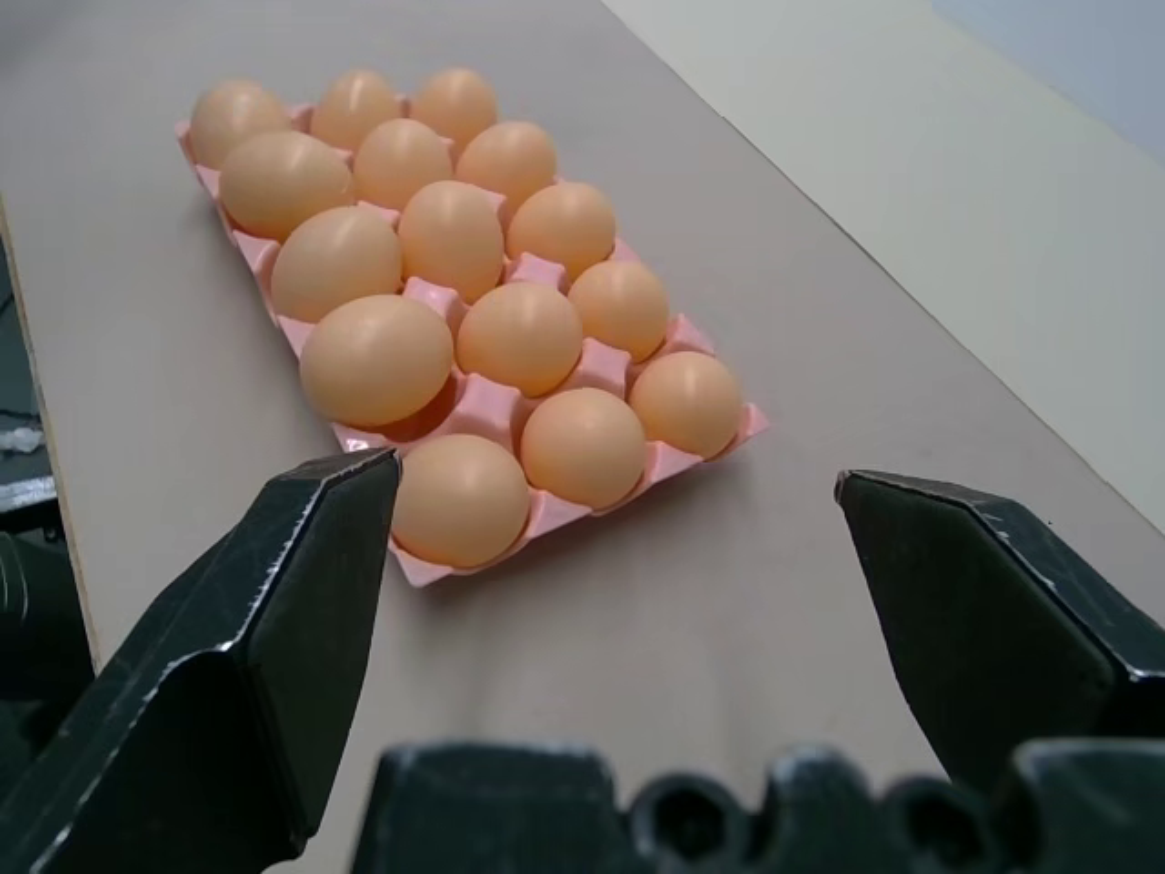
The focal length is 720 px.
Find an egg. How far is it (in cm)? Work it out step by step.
Pixel: (463, 496)
Edges: (450, 564), (476, 436)
Apparent span = √((476 - 450)² + (564 - 436)²) = 131 px
Actual span ≈ 3.7 cm
Depth = focal length · actual span / apparent span = 720 · 3.7 / 131 = 20.3 cm
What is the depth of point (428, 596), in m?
0.215
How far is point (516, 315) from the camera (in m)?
0.237
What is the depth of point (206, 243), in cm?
29.8
